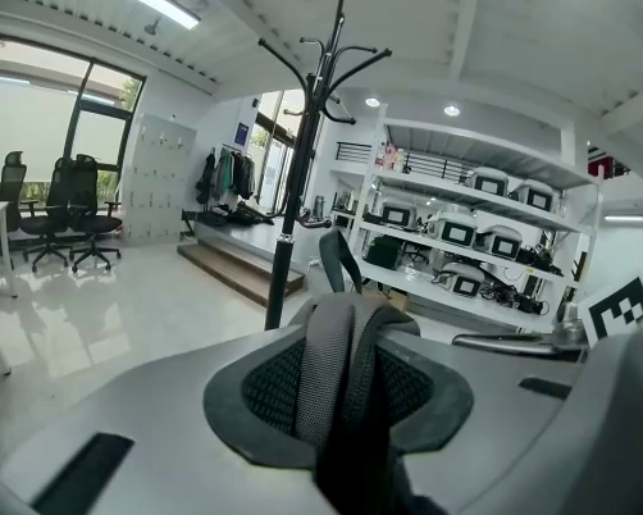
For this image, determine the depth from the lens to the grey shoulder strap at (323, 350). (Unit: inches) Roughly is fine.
Roughly 4in from the viewpoint.
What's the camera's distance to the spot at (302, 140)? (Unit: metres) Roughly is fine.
Estimated at 0.44m.
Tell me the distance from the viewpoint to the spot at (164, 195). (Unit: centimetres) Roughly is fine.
That's 232cm.
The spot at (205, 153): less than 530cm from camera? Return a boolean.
True
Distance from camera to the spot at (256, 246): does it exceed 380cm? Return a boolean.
False
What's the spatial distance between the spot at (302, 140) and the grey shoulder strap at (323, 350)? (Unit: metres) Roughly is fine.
Estimated: 0.50m.
